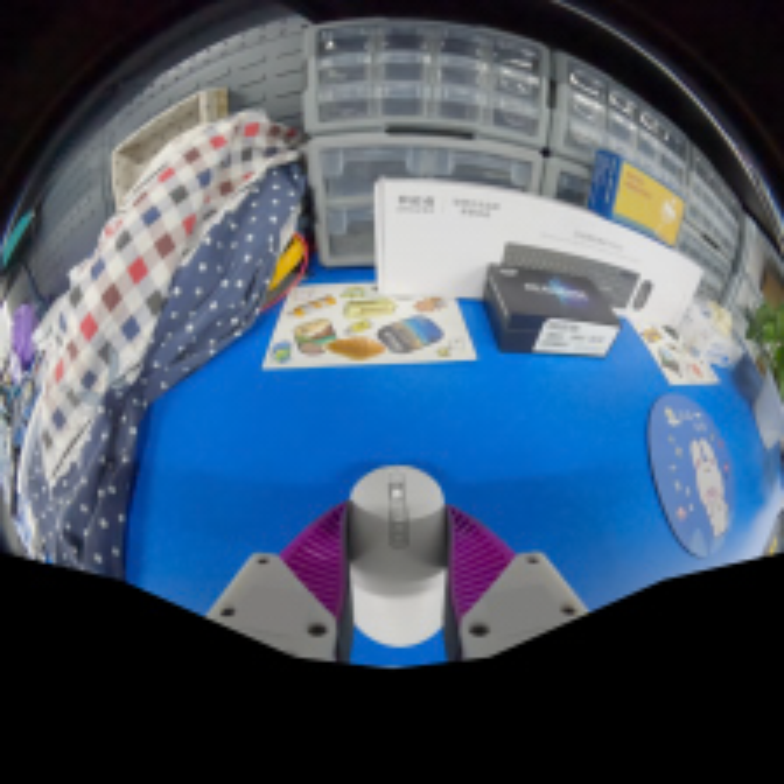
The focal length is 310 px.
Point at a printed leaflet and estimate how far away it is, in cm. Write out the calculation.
Position in the image: (369, 330)
Endpoints: (276, 328), (465, 319)
Size in pixels = √((465 - 276)² + (328 - 319)²) = 189 px
Real size ≈ 21.0 cm
Distance = focal length × real size / size in pixels = 310 × 21.0 / 189 = 34.4 cm
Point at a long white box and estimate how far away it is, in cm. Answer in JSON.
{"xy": [491, 229], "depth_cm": 28.0}
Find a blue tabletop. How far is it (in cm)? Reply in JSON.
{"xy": [526, 421], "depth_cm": 24.3}
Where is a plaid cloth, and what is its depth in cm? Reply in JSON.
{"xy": [159, 281], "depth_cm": 20.9}
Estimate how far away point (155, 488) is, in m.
0.195
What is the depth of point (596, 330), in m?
0.264
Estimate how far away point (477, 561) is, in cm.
9.9
